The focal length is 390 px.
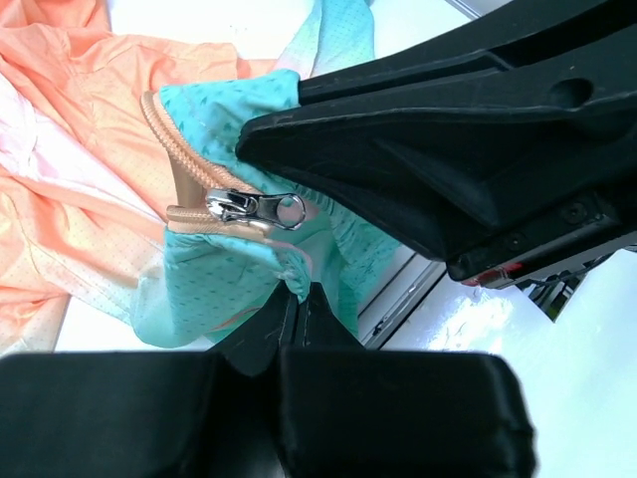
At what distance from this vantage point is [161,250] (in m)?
0.445

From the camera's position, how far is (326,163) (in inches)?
4.55

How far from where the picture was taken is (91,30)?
19.97 inches

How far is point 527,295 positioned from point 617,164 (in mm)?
415

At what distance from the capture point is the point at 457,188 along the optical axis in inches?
4.70

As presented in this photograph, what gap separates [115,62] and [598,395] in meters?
0.709

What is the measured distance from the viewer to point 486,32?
10.3cm

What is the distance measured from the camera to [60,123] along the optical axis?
468mm

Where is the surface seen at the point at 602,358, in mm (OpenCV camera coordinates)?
(330, 135, 449)

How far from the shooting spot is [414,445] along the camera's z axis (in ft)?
0.097

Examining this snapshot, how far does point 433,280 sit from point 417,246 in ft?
1.138

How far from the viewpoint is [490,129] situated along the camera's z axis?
10.5cm

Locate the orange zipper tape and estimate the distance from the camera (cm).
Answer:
(165, 129), 11.1 cm

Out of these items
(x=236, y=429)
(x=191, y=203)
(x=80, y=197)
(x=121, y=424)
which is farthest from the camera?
(x=80, y=197)

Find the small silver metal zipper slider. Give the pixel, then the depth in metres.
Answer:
(251,207), 0.118 metres

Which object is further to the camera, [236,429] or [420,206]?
[420,206]

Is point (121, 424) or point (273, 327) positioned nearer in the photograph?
point (121, 424)

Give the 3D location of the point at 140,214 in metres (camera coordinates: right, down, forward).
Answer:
(-0.200, -0.032, 0.437)

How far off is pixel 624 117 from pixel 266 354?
0.099 metres
